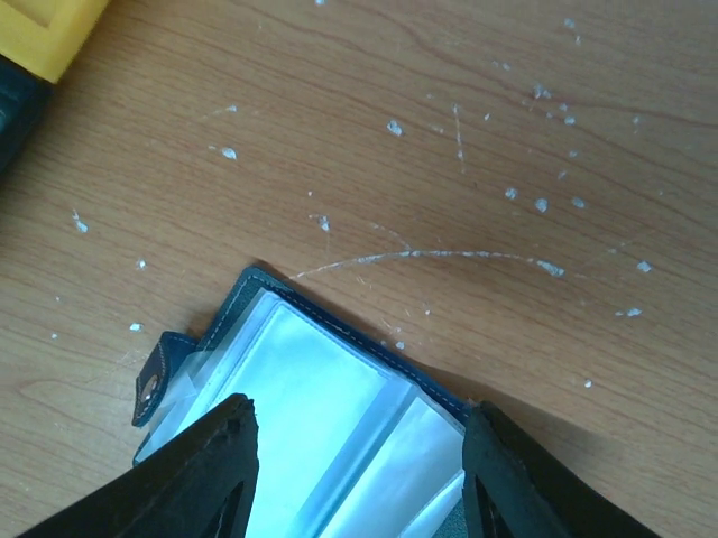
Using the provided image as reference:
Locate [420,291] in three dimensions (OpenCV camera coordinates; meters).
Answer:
(0.024, 0.010, 0.175)

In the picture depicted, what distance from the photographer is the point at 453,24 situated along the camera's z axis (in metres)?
0.17

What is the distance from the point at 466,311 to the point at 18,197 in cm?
19.8

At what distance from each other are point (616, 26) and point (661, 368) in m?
0.13

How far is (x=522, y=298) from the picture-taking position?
171mm

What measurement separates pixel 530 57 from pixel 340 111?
0.08 m

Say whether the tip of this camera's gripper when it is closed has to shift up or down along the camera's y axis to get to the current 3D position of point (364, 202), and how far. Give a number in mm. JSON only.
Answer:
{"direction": "up", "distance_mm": 58}

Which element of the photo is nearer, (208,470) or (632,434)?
(208,470)

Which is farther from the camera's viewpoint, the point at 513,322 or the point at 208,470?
the point at 513,322

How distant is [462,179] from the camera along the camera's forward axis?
0.17 metres

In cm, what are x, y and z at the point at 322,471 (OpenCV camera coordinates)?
(-1.4, 7.9, 16.9)

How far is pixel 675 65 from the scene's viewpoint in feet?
0.53

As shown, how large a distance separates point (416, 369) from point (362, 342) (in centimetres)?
2.4

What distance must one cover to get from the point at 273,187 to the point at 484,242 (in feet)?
0.29

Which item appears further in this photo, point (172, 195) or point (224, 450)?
point (172, 195)

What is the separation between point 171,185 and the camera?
183mm

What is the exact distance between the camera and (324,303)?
0.587 feet

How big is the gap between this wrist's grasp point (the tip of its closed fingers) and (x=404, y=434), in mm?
79

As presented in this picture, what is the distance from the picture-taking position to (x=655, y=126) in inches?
6.43

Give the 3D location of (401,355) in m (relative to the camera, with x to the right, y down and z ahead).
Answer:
(0.017, 0.036, 0.177)

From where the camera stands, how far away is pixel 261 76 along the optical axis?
0.582 ft

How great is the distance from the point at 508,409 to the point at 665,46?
0.15 m

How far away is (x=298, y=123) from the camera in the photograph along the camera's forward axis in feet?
0.58

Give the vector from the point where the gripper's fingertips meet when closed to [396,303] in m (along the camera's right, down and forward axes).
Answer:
(0.014, -0.018, 0.080)

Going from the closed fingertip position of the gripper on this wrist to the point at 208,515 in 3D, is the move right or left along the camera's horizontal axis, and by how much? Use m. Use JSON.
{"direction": "left", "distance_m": 0.026}
